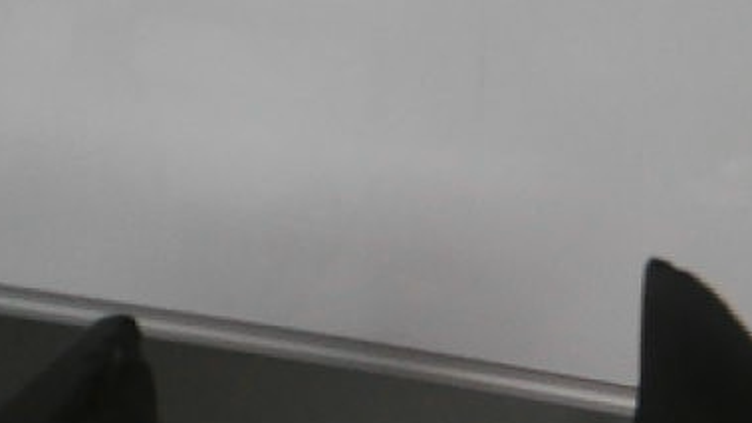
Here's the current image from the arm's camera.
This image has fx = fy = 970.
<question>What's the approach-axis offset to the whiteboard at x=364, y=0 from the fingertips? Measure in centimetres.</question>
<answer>Approximately 22.6 cm.</answer>
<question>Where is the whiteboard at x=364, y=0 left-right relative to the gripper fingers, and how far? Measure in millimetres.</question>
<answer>11 mm to the left.</answer>
